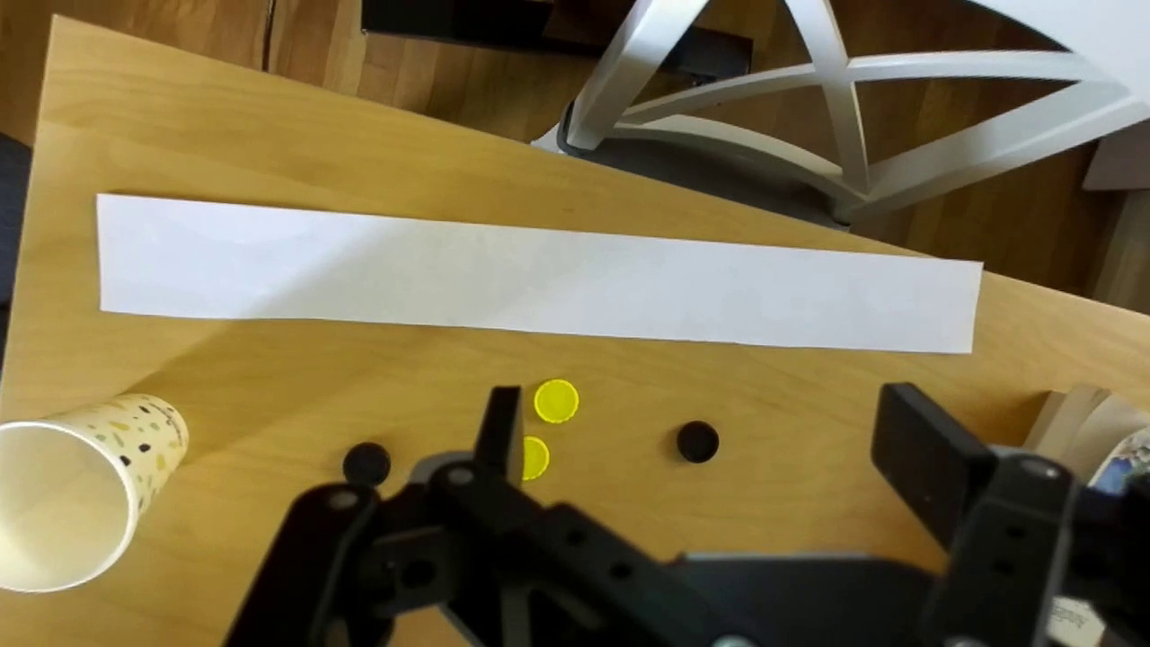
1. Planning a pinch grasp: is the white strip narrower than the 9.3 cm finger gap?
Yes
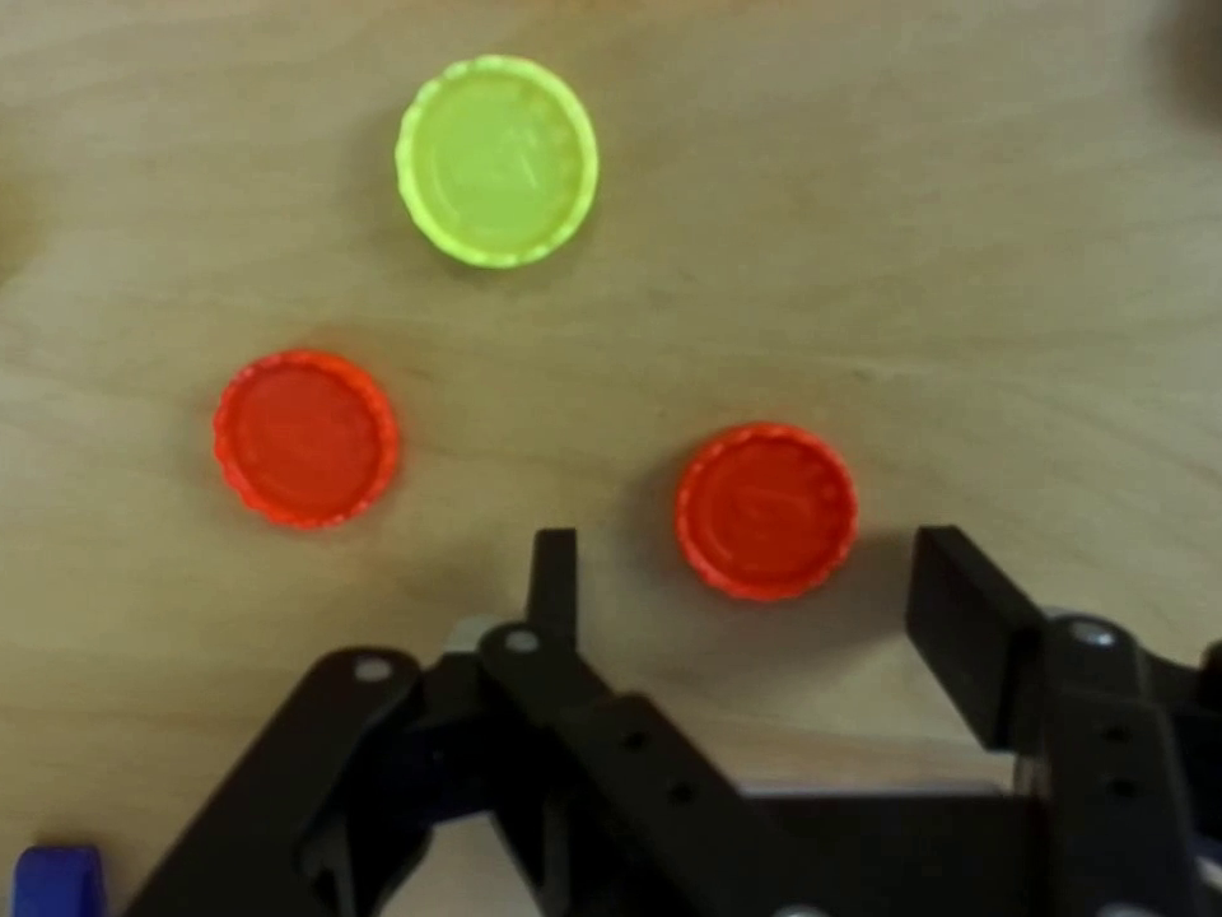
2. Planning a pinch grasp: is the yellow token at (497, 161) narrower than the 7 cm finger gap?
Yes
